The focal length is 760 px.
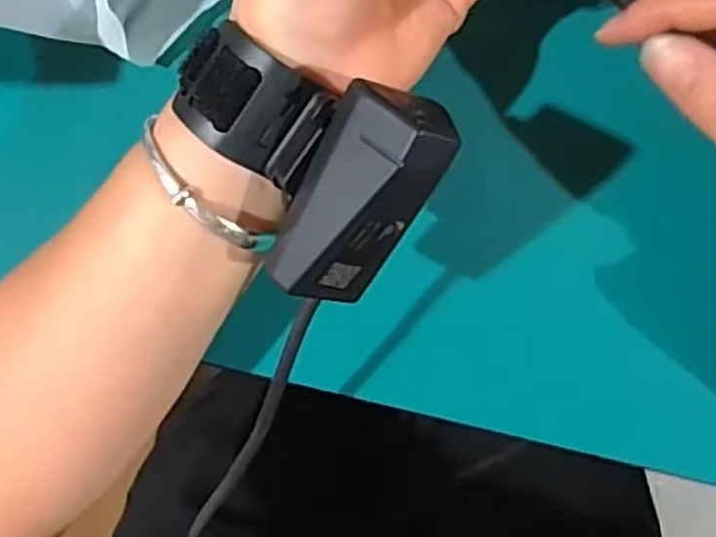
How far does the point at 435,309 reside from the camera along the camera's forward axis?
1.057ft

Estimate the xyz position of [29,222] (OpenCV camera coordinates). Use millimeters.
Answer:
(-147, -21, 325)

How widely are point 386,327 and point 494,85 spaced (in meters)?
0.110

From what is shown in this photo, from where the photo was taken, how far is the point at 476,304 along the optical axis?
1.061 feet

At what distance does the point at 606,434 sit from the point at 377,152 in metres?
0.179

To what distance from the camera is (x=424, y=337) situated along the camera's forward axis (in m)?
0.323

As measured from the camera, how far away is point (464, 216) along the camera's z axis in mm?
322

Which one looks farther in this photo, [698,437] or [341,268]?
[698,437]

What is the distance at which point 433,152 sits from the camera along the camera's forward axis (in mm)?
215

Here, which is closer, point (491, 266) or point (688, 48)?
point (688, 48)

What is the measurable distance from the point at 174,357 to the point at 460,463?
23.3cm

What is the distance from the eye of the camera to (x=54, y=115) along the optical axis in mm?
319

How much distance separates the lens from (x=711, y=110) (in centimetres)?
25.7

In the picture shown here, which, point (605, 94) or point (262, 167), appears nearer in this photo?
point (262, 167)

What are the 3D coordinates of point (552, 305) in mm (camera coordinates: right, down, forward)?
(76, 13, 324)

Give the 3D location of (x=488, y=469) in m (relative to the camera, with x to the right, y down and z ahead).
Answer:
(0.070, 0.110, 0.456)

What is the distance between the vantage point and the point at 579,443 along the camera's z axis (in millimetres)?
334

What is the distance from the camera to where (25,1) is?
0.927 feet

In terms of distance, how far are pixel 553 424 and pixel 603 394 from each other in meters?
0.023

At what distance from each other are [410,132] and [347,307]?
0.125m

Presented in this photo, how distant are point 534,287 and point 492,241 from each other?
0.95 inches
